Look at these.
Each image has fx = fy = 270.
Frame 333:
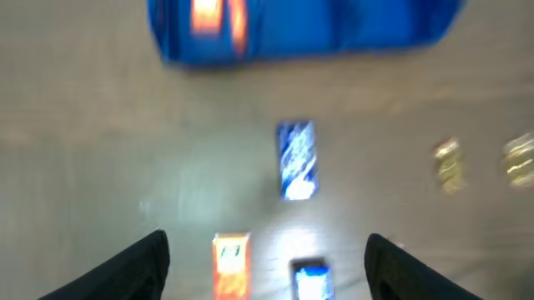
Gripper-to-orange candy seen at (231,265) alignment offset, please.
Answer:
Left 3.9cm and down 15.9cm
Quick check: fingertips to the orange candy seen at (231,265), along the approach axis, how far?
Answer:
12.5cm
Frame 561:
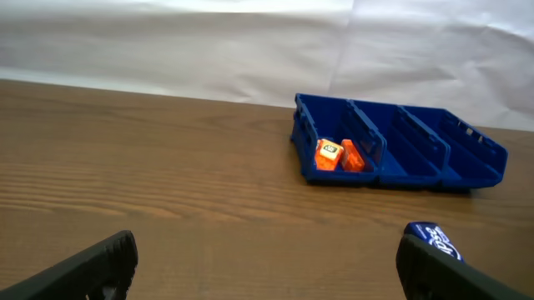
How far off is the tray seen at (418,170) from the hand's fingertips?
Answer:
40.9cm
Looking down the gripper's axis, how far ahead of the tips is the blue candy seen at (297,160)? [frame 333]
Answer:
17.2cm
